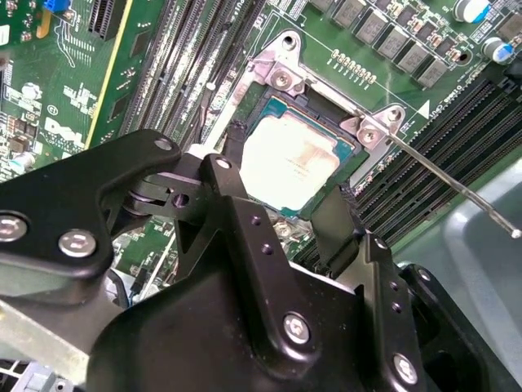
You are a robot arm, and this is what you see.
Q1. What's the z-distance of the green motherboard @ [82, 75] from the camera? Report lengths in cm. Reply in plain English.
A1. In camera coordinates, the green motherboard @ [82, 75] has a depth of 14.7 centimeters.

